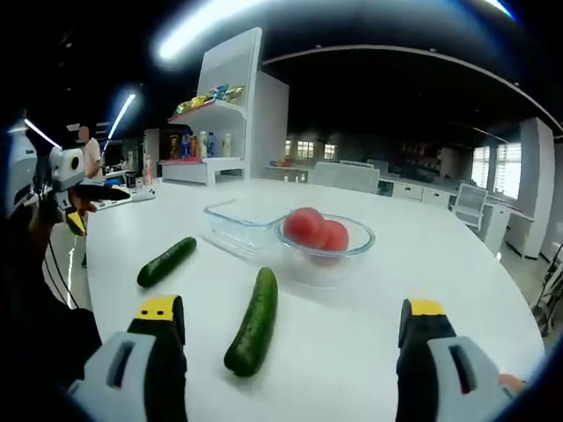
The counter at pixel x=369, y=334 and pixel x=361, y=354 differ in depth, and the closer of them is pixel x=361, y=354.
In this photo, of pixel x=370, y=297 and pixel x=433, y=162, the one closer to the camera is pixel x=370, y=297.
Between the counter at pixel x=369, y=334 and pixel x=282, y=76, the distance is 417.7 cm.
Along the camera's viewing axis, pixel x=266, y=249 is 36.3 cm out.
Given pixel x=282, y=76 and pixel x=291, y=281, the farther one from the lens is pixel x=282, y=76.
